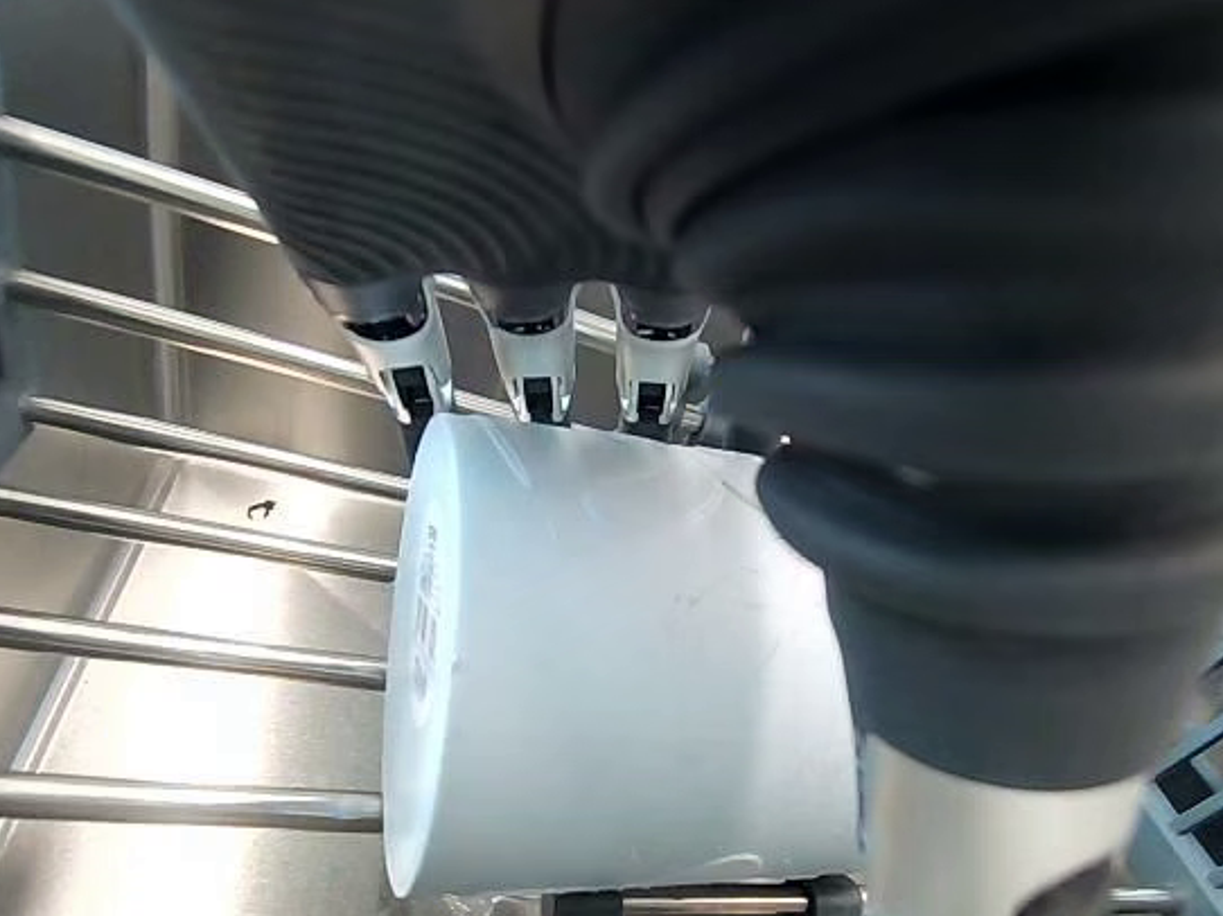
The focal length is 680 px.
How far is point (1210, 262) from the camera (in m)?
0.047
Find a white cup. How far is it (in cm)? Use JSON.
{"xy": [617, 711], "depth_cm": 11.0}
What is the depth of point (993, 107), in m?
0.045
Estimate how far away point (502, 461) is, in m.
0.115
